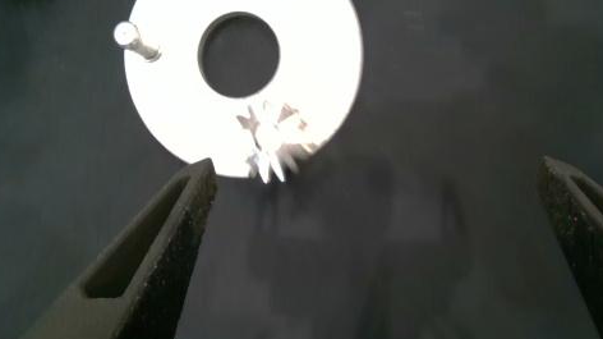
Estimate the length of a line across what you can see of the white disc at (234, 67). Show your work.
Actual span ≈ 13.9 cm
Edges: (125, 67), (360, 67)
Apparent span = 360 - 125 = 235 px
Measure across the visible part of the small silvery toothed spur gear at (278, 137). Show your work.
Actual span ≈ 3.8 cm
Edges: (270, 103), (286, 168)
Apparent span = sqrt((286 - 270)^2 + (168 - 103)^2) = 67 px
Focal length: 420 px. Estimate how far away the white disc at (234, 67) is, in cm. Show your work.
Depth = focal length * actual span / apparent span = 420 * 13.9 / 235 = 24.8 cm
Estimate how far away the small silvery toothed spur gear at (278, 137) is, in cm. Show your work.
Depth = focal length * actual span / apparent span = 420 * 3.8 / 67 = 23.8 cm
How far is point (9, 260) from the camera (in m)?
0.26
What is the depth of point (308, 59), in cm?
23.9
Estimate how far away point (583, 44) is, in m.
0.24
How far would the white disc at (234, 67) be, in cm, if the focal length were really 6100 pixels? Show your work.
Depth = focal length * actual span / apparent span = 6100 * 13.9 / 235 = 360.8 cm
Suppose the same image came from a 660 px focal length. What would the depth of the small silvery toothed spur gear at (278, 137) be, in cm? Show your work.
Depth = focal length * actual span / apparent span = 660 * 3.8 / 67 = 37.4 cm
